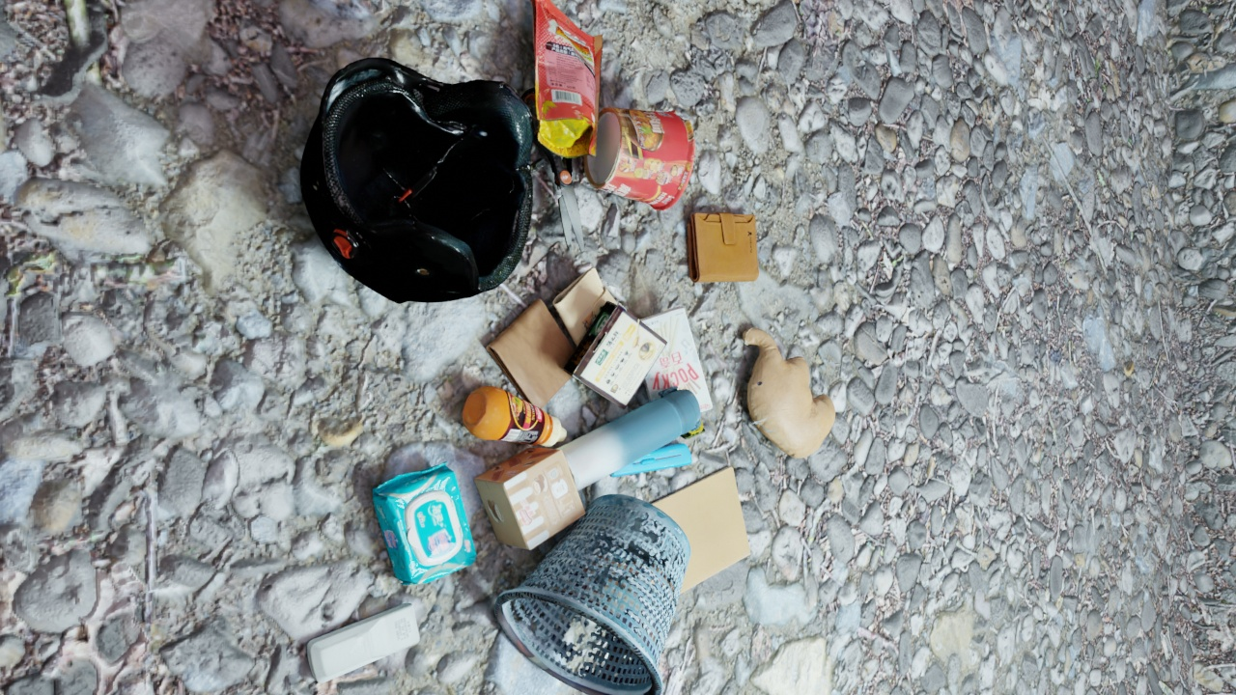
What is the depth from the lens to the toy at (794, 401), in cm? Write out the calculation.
Opposite edges: (743, 334), (818, 450)
Physical size parallel to the image plane ≈ 21.9 cm
Size in pixels = √((818 - 743)² + (450 - 334)²) = 138 px
Focal length ≈ 890 px
Depth = focal length · physical size / size in pixels = 890 · 21.9 / 138 = 141.2 cm
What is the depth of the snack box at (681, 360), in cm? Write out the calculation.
Opposite edges: (673, 309), (702, 413)
Physical size parallel to the image plane ≈ 15.6 cm
Size in pixels = √((702 - 673)² + (413 - 309)²) = 108 px
Depth = focal length · physical size / size in pixels = 890 · 15.6 / 108 = 128.6 cm
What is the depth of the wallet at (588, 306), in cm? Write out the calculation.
Opposite edges: (564, 326), (607, 288)
Physical size parallel to the image plane ≈ 7.7 cm
Size in pixels = √((607 - 564)² + (326 - 288)²) = 57 px
Depth = focal length · physical size / size in pixels = 890 · 7.7 / 57 = 120.2 cm
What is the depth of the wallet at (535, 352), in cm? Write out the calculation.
Opposite edges: (509, 325), (565, 383)
Physical size parallel to the image plane ≈ 10.7 cm
Size in pixels = √((565 - 509)² + (383 - 325)²) = 81 px
Depth = focal length · physical size / size in pixels = 890 · 10.7 / 81 = 117.6 cm
